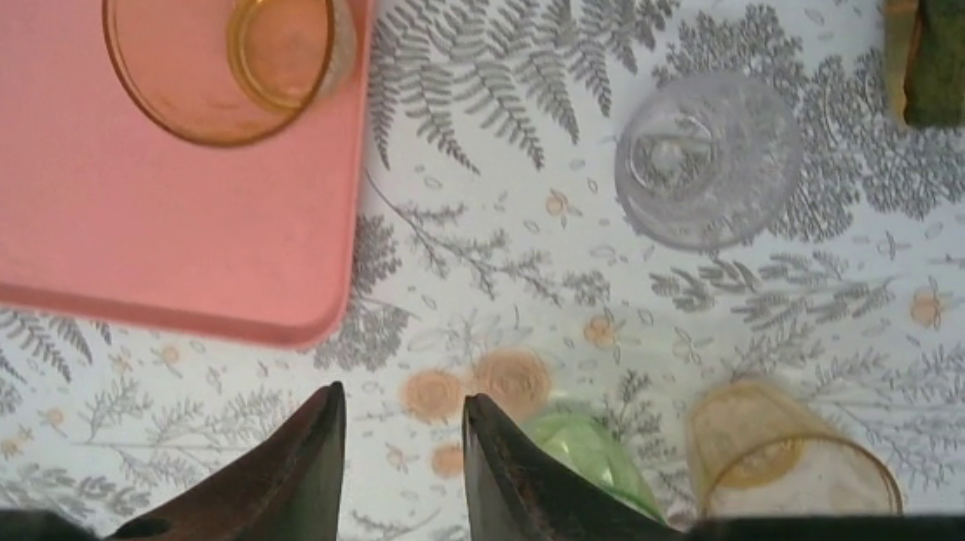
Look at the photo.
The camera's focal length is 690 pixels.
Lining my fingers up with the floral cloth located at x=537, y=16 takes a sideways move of 5.6 cm to the right.
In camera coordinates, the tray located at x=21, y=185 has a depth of 35.9 cm.
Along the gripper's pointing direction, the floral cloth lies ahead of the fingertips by 21.4 cm.
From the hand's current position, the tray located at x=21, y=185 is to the left.
